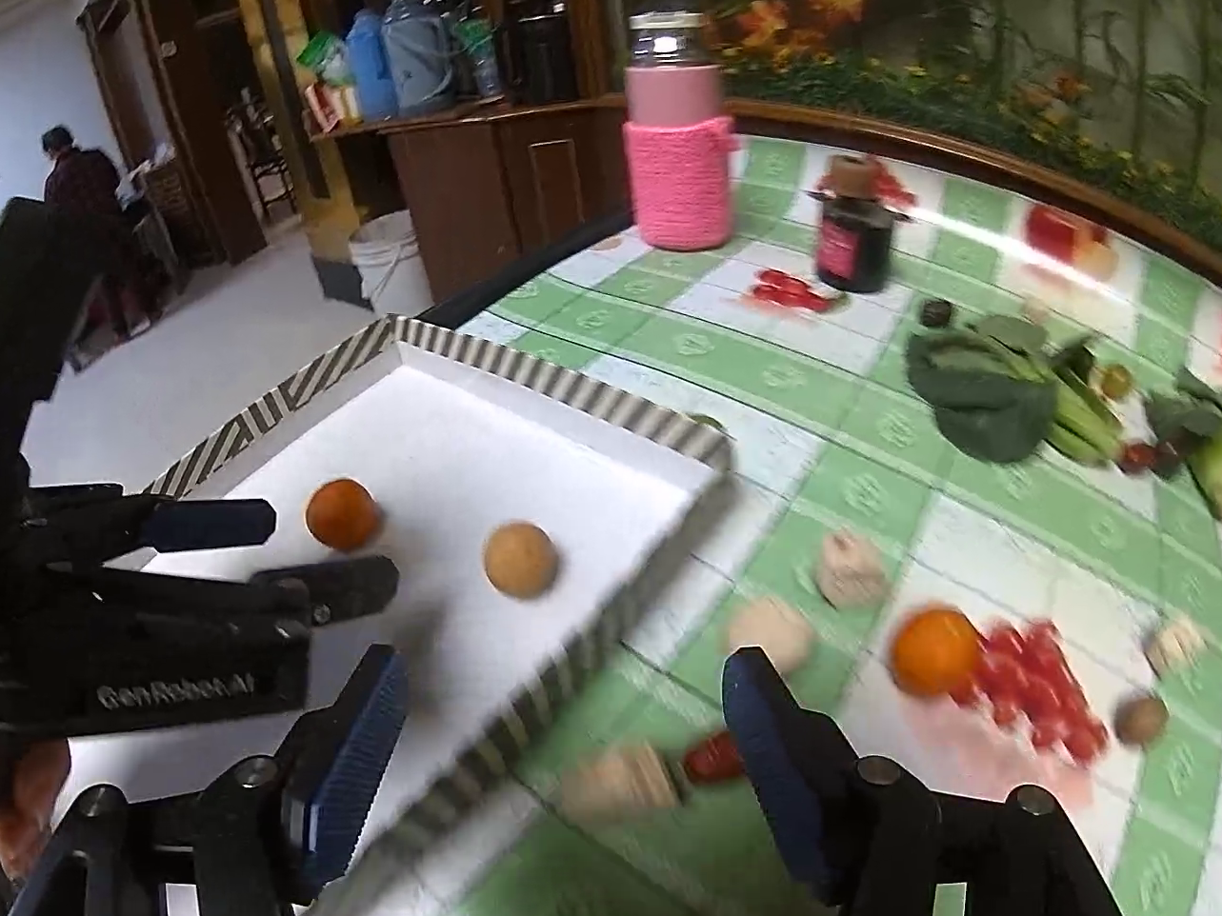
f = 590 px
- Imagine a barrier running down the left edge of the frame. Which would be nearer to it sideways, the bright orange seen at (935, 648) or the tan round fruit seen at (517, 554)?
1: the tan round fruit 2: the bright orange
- 1
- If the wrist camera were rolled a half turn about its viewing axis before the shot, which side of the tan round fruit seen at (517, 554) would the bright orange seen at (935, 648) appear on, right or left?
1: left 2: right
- 1
